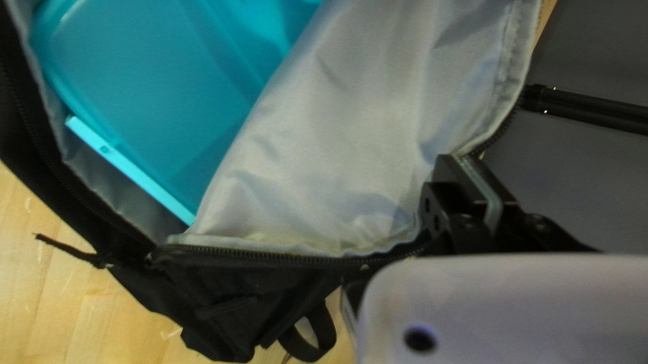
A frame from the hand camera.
I need to know: is the spot at (412, 89) nearer the camera than the spot at (574, 226) is?
=> Yes
I need to know: is the spot at (394, 90) nearer the camera than the spot at (600, 55) is?
=> Yes
I need to know: is the spot at (45, 241) nearer the camera than the lunch box at (155, 94) is?
=> No
I need to know: is the spot at (517, 273) nearer the camera than the spot at (514, 33) is?
=> Yes
Taking depth into account, what's the distance between the lunch box at (155, 94) and the spot at (394, 90)?
=> 0.119 meters
how far is the spot at (574, 226) from the spot at (412, 89) in real life
=> 0.588 meters
